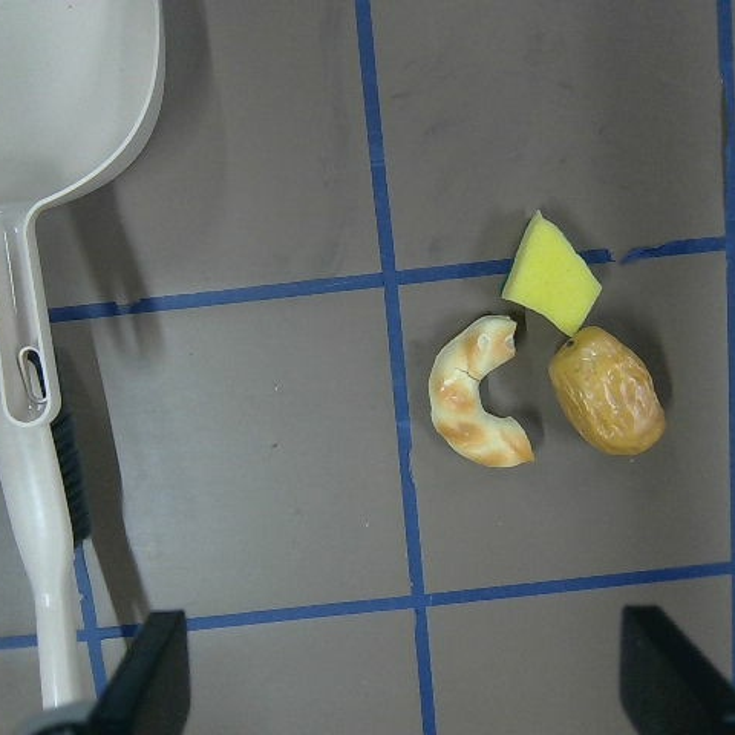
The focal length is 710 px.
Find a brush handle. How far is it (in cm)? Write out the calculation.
Location: (25, 450)
Edges: (15, 536), (69, 525)
Span in the image = sqrt((69 - 15)^2 + (536 - 525)^2) = 55 px
Physical span ≈ 3.5 cm
Depth = focal length * physical span / span in the image = 710 * 3.5 / 55 = 45.2 cm
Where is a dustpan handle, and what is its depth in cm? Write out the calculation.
Location: (14, 279)
Edges: (3, 214), (33, 425)
Span in the image = sqrt((33 - 3)^2 + (425 - 214)^2) = 213 px
Physical span ≈ 12.6 cm
Depth = focal length * physical span / span in the image = 710 * 12.6 / 213 = 42.0 cm
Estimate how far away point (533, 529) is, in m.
0.520
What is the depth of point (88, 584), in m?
0.521
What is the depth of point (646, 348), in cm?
50.0
